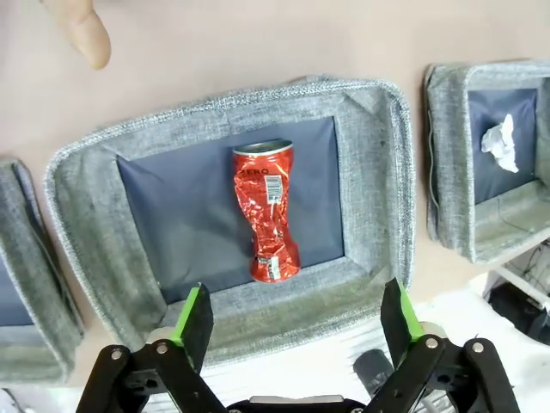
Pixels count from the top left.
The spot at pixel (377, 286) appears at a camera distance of thirteen inches.
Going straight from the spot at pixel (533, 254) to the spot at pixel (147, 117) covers one hundred nine inches.
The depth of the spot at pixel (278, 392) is twenty-four inches.
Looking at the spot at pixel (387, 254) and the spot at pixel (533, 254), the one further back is the spot at pixel (533, 254).
